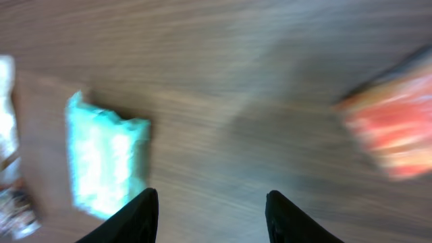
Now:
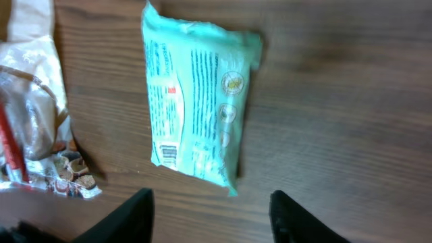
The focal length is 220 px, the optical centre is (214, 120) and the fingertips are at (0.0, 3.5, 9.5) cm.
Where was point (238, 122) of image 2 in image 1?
[136, 177]
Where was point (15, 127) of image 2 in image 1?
out of view
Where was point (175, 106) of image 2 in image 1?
[88, 165]
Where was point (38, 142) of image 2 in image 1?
out of view
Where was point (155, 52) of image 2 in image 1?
[73, 128]
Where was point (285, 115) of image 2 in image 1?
[174, 172]
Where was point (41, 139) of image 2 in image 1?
out of view
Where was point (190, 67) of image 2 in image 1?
[96, 141]
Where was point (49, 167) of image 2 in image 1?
out of view
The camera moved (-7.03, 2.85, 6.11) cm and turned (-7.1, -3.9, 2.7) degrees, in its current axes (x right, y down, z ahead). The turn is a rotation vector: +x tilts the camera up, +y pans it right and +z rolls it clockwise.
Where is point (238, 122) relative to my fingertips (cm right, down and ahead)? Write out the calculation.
In image 1: (136, 177)
Lens distortion: small
With the camera's turn undone = (136, 177) rotated by (7.1, 3.9, -2.7) degrees = (156, 151)
Shift in x = 156 - 238 = -82 px
Pixels from centre = 156 - 214 = -58 px
Depth = (focal length × move right - pixels from centre × move ahead) / shift = (220 × (-7.03) - (-58) × 6.11) / (-82) = (-1546.6 - (-354.38)) / (-82) = -1192.22 / (-82) = 14.5 cm
Right of the camera = (x - centre x) × depth / focal length = (238 - 214) × 14.5 / 220 = 1.6 cm
Down from the camera = (y - centre y) × depth / focal length = (122 - 120) × 14.5 / 220 = 0.1 cm
Offset = (right, down, depth) - fingertips = (1.6, 0.1, 14.5) - (0.0, 3.5, 9.5) = (1.6, -3.4, 5.0) cm
Would closing now pinch that exact spot? no
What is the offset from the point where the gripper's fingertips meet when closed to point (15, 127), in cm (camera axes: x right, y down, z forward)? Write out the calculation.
In image 1: out of view, so can't triangulate
Depth ≈ 22.0 cm
Right of the camera ≈ -20.1 cm
Down from the camera ≈ 0.8 cm
Offset = (right, down, depth) - fingertips = (-20.1, 0.8, 22.0) - (0.0, 3.5, 9.5) = (-20.1, -2.7, 12.5) cm
Would closing now pinch that exact spot? no
